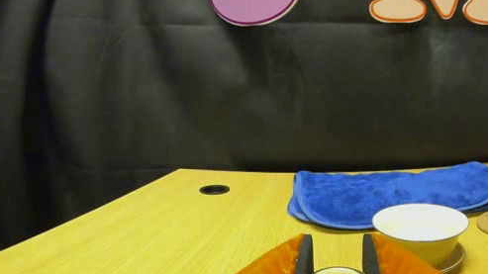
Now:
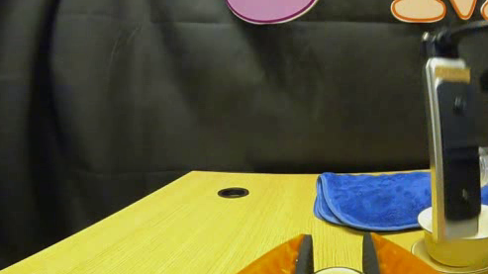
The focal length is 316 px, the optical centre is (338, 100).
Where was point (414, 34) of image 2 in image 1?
[395, 34]
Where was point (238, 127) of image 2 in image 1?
[222, 126]
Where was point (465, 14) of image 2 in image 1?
[446, 13]
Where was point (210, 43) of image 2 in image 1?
[196, 44]
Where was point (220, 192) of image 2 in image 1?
[201, 189]
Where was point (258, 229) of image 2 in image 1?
[232, 225]
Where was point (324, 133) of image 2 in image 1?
[305, 132]
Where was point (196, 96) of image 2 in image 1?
[182, 96]
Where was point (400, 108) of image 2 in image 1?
[380, 107]
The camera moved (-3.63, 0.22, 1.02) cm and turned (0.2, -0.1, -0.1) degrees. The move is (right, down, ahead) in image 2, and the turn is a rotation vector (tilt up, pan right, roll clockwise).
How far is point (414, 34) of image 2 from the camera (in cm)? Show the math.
Same point in image 1: (395, 34)
Lens distortion: too large to triangulate
Estimated depth: about 58.4 cm
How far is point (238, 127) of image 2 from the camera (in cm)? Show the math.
Same point in image 1: (222, 126)
Lens distortion: too large to triangulate
Estimated depth: about 59.7 cm
